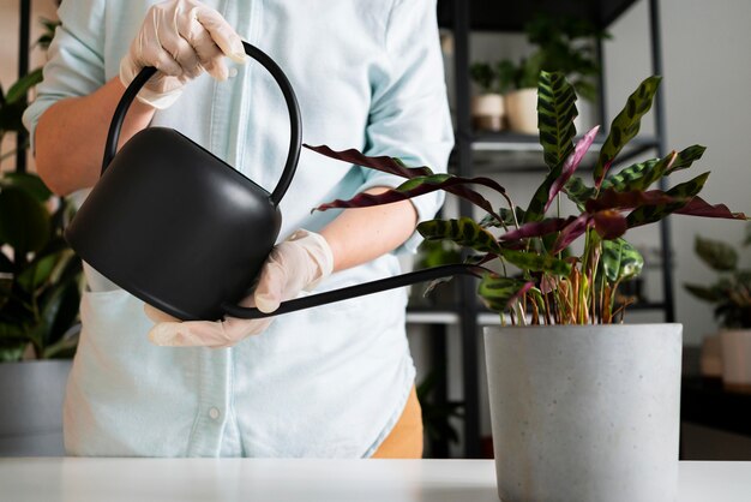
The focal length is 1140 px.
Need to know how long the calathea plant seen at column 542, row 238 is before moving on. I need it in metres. 0.32
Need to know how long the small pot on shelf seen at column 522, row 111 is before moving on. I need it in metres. 0.10
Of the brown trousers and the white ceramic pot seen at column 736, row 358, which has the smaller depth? brown trousers
